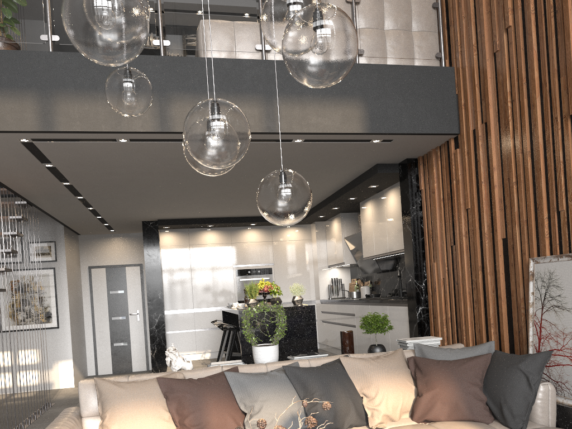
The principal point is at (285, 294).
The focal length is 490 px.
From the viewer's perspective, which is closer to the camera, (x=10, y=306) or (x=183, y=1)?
(x=183, y=1)

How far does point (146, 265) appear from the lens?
805 cm

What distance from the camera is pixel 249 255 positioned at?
8760 mm

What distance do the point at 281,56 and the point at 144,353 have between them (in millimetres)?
6643

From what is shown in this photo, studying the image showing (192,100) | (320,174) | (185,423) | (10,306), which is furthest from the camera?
(10,306)

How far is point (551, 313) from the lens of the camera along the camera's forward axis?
11.1 feet

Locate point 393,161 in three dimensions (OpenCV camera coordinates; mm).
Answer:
(1155, -1422, 5252)

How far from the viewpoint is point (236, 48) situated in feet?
13.3

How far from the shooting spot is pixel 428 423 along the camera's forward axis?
3.34 m

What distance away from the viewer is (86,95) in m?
3.73

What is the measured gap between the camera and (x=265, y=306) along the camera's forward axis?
3.89m

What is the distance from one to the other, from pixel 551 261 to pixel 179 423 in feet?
8.99

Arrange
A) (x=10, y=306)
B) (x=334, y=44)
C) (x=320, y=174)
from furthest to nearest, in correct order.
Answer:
(x=10, y=306) → (x=320, y=174) → (x=334, y=44)

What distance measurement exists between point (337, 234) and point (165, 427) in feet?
18.5

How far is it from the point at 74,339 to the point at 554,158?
7440 millimetres

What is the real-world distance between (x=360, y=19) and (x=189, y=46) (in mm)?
1531

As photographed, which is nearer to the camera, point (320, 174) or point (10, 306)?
point (320, 174)

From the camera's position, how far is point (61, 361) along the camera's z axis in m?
7.95

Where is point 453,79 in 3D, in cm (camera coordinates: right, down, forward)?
(150, -193, 440)

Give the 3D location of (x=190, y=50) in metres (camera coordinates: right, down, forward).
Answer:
(-1.59, -4.03, 8.09)

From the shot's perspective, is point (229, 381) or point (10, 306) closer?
point (229, 381)

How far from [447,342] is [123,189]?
398 centimetres

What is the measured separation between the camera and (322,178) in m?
5.82
